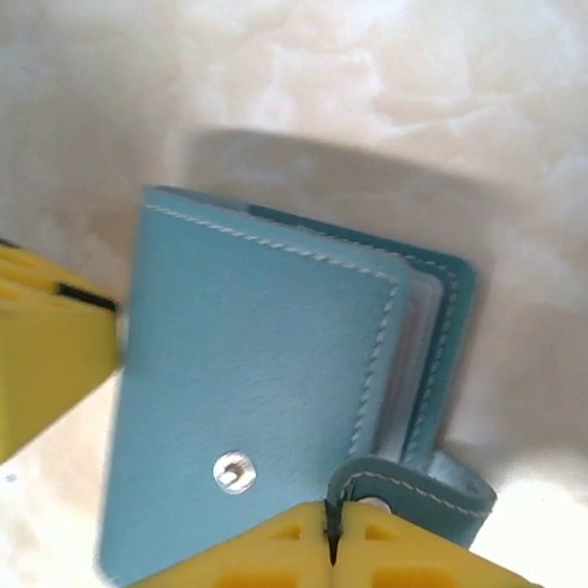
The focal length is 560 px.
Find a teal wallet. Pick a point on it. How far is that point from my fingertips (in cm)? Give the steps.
Where the fingertips would meet: pixel (336, 534), depth ≈ 9.3 cm
Teal wallet: pixel (293, 345), depth ≈ 10.6 cm
Ahead = object depth − fingertip depth = 10.6 − 9.3 = 1.3 cm
Right of the fingertips ≈ -0.8 cm
Down from the fingertips ≈ -3.1 cm
Straight-line distance = √(ahead² + right² + down²) = √(1.3² + (-0.8)² + (-3.1)²) = 3.5 cm
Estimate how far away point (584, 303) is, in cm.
10.5
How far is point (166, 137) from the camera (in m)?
0.148
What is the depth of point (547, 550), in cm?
11.4
